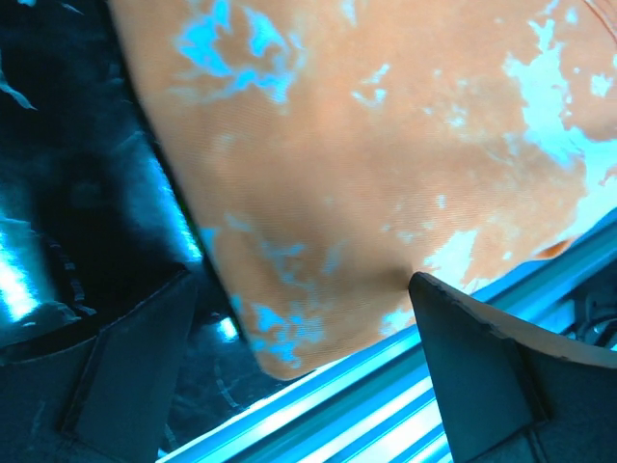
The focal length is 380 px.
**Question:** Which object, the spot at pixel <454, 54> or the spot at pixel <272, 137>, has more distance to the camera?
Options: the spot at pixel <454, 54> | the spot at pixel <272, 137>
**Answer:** the spot at pixel <454, 54>

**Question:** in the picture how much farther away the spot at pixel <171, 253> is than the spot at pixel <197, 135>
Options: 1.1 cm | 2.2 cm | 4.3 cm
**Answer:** 2.2 cm

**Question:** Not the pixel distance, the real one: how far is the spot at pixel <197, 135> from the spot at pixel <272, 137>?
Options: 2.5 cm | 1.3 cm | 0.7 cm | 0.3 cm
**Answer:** 2.5 cm

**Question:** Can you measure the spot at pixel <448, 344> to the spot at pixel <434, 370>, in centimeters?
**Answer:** 1.8 cm

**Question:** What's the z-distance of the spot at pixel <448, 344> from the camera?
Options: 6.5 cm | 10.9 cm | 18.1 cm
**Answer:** 10.9 cm

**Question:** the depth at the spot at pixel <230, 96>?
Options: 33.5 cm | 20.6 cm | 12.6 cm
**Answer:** 12.6 cm

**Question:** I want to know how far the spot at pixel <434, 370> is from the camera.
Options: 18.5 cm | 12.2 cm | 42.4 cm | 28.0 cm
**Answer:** 12.2 cm

